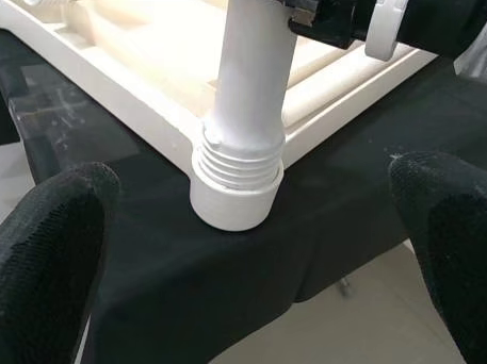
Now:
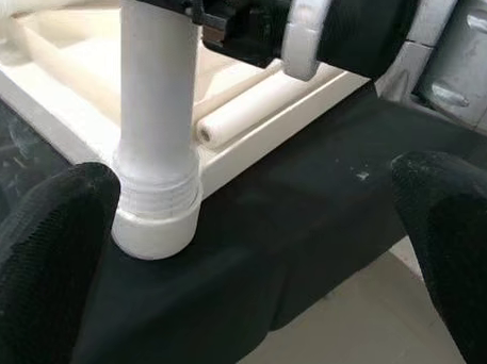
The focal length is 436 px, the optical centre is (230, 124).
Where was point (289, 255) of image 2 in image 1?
[319, 226]
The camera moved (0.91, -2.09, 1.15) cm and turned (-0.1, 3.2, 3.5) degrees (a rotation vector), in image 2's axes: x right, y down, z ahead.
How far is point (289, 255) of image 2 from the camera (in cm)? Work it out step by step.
Same point in image 1: (319, 226)
Lens distortion: small
Corrected for the turn = (319, 226) rotated by (0.1, -3.2, -3.5) degrees = (300, 219)
Parallax in y = 219 − 255 = -36 px
Pixels from centre = 219 − 124 = 95 px
Depth = (focal length × move down − pixels from centre × move ahead) ÷ parallax = (436 × (-2.09) − 95 × 1.15) ÷ (-36) = (-911.24 − 109.25) ÷ (-36) = -1020.49 ÷ (-36) = 28.3 cm
